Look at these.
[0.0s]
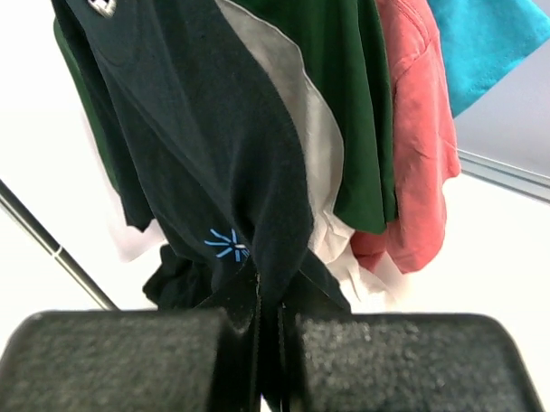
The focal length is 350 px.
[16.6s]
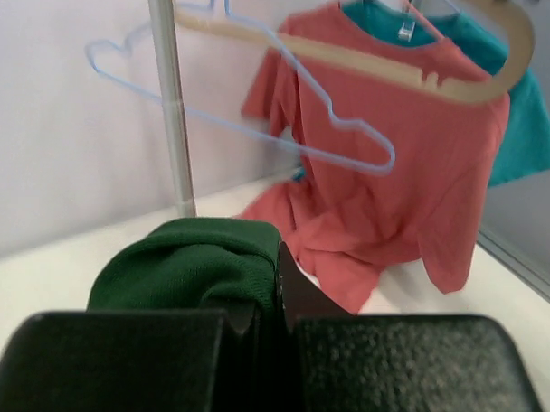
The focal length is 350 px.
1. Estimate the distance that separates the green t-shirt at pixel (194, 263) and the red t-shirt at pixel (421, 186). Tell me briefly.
Roughly 53.4 centimetres.
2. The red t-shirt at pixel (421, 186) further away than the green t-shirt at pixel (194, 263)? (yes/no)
yes
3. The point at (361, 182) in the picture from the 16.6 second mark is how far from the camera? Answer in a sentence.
The point at (361, 182) in the picture from the 16.6 second mark sits about 70.7 centimetres away.
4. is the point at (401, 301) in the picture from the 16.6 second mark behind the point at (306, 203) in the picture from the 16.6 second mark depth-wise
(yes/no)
no
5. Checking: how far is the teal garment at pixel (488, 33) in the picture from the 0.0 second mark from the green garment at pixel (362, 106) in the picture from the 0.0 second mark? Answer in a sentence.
I'd say 18.0 centimetres.
